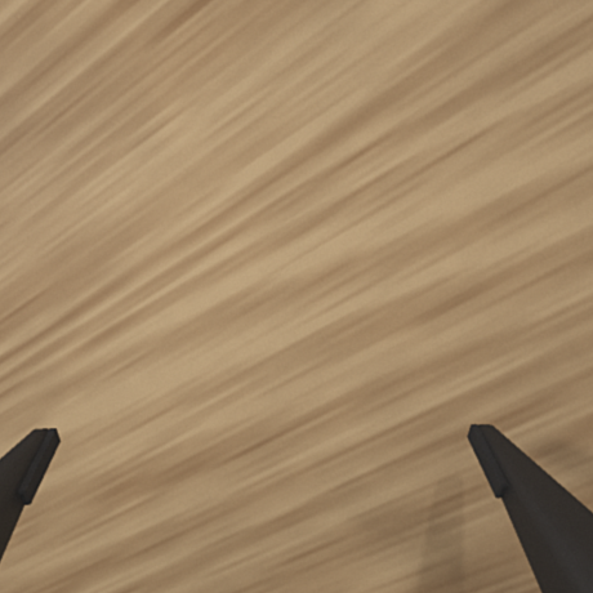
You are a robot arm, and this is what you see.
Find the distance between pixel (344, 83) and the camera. 14.5 cm.
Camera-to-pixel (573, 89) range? 13.2 cm.
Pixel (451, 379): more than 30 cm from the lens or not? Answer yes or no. No.
